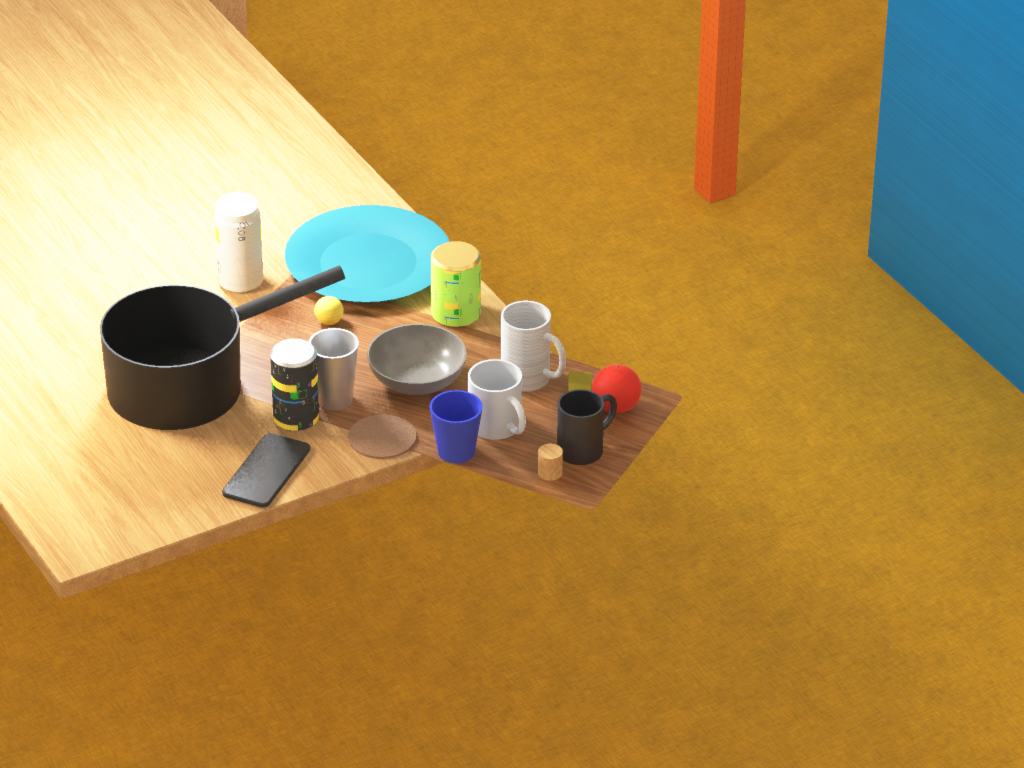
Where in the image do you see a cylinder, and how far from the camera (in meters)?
(550, 462), 4.985 meters

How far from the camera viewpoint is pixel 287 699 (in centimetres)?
572.1

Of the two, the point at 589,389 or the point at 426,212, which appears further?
the point at 426,212

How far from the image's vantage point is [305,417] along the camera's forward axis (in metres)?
5.07

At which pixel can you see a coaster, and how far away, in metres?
[382,436], 5.075 metres

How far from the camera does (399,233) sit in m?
5.47

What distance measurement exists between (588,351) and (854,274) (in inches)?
21.94

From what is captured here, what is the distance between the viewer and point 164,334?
17.136 ft

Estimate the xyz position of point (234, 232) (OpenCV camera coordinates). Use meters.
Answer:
(-0.412, -0.225, 5.282)

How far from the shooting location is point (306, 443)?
505.6 cm

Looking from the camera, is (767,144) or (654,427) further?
(767,144)

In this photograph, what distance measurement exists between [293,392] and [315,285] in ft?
0.62

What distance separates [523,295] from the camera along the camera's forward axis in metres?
6.60

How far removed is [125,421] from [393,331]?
0.42m

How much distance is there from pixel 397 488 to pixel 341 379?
1.07m

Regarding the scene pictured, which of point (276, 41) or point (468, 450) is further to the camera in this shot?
point (276, 41)

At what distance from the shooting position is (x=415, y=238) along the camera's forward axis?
5.46 m

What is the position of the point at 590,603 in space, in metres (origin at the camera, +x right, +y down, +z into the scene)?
(0.130, 0.364, 5.910)

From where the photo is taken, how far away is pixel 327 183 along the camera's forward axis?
18.338 feet
